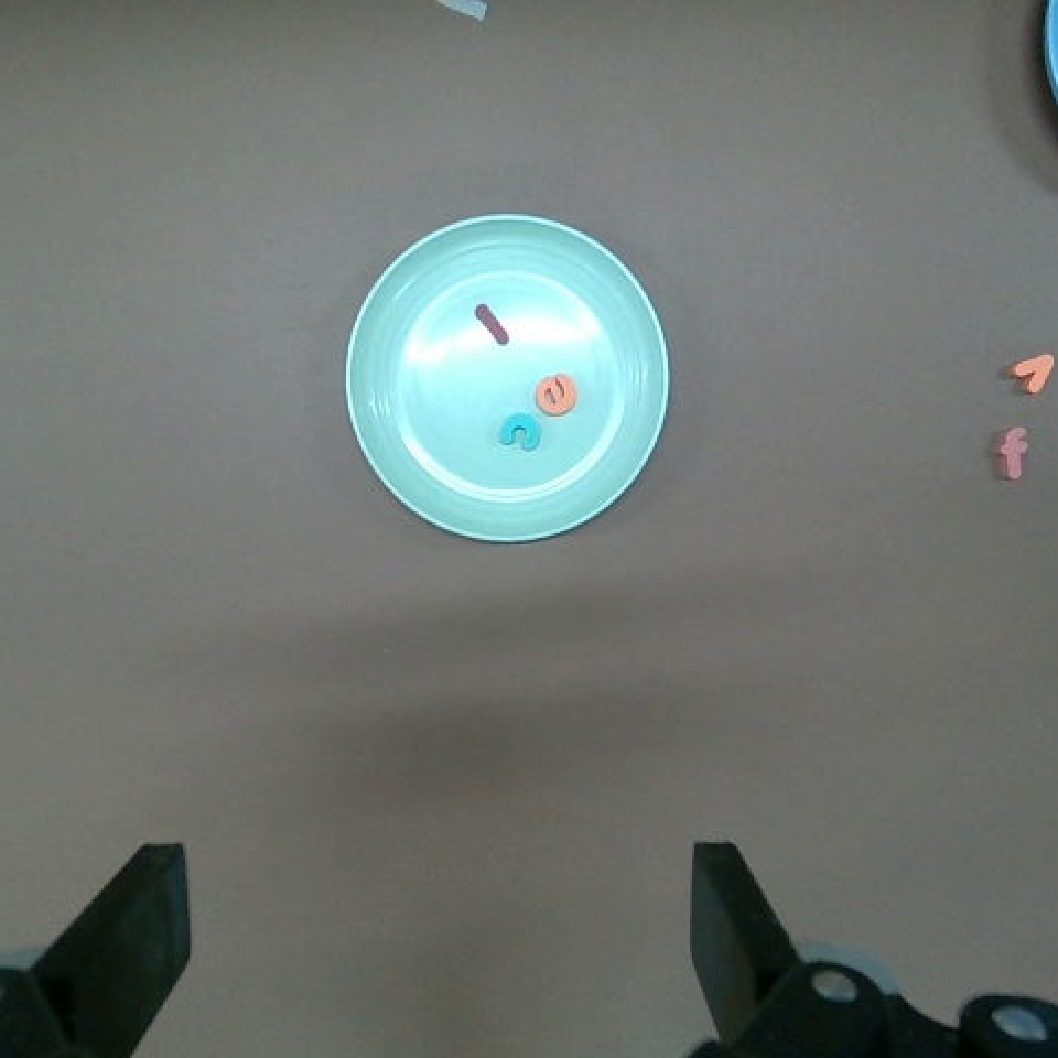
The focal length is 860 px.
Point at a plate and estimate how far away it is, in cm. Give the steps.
Location: (505, 351)
Opposite edges: (506, 217), (506, 541)
Span in pixels = 541 - 217 = 324 px
Physical span: about 19.8 cm
Distance from the camera = focal length * physical span / span in pixels = 860 * 19.8 / 324 = 52.6 cm
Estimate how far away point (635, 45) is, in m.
0.524
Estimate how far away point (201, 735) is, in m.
0.574
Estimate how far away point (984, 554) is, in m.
0.564
